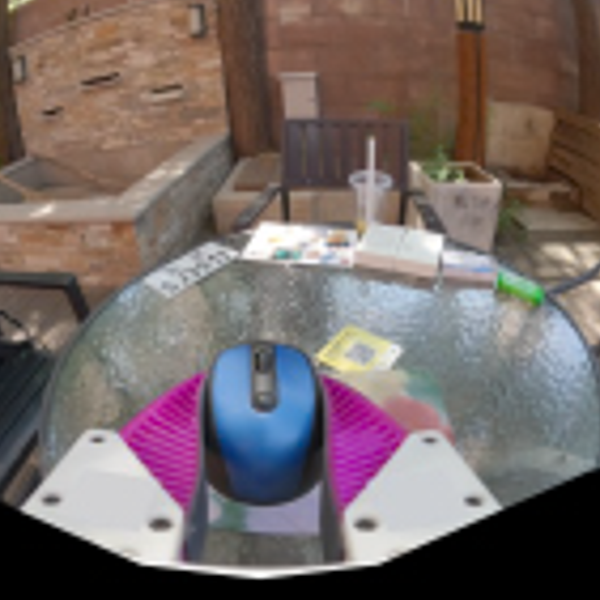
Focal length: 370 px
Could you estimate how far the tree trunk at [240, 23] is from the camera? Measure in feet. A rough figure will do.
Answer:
8 ft or so.
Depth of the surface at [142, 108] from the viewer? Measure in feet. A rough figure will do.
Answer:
Its depth is about 10 ft.
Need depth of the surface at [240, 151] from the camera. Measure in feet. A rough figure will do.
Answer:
Maybe 10 ft.
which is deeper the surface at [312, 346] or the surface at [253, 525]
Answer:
The surface at [312, 346] is further.
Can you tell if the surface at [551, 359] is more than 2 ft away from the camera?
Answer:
Nope
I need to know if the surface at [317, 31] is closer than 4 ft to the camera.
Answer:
Nope
